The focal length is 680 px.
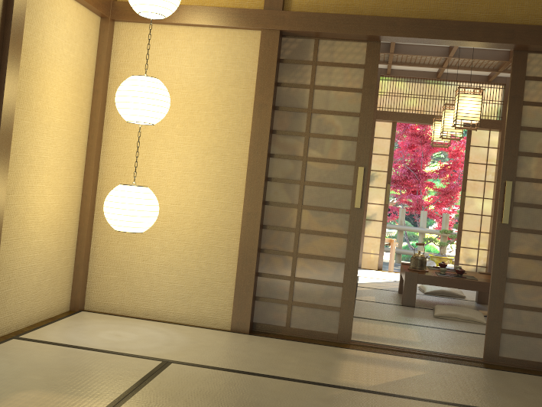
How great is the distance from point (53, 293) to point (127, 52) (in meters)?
1.88

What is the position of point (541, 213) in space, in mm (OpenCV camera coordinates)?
(1908, 65, 4844)

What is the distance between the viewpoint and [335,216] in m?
5.05

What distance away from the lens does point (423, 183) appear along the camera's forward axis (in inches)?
512

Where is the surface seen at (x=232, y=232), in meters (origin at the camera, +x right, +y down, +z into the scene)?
(-0.29, 0.22, 5.03)

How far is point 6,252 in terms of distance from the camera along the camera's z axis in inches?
162

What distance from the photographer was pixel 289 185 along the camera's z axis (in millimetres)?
5098

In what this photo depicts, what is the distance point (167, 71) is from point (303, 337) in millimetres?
2242

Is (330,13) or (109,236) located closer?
(330,13)

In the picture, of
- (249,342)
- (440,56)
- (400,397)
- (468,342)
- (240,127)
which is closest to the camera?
(400,397)

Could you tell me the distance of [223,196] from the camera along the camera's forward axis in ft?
16.5

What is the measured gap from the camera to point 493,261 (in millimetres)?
4883

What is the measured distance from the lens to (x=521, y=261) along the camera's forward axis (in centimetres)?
487

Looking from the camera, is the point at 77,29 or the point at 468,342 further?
the point at 468,342

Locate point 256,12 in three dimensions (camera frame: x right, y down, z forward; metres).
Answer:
(-0.11, -1.40, 4.92)

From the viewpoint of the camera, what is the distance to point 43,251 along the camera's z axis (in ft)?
15.0

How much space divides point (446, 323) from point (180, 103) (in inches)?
125

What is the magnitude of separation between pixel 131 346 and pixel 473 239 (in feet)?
23.0

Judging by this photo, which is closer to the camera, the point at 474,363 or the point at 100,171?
the point at 474,363

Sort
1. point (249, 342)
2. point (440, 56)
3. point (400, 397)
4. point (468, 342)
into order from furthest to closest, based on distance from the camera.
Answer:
point (440, 56), point (468, 342), point (249, 342), point (400, 397)

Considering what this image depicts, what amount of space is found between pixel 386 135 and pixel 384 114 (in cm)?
35

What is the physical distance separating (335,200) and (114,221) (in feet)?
5.45

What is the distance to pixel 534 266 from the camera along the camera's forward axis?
4857 millimetres
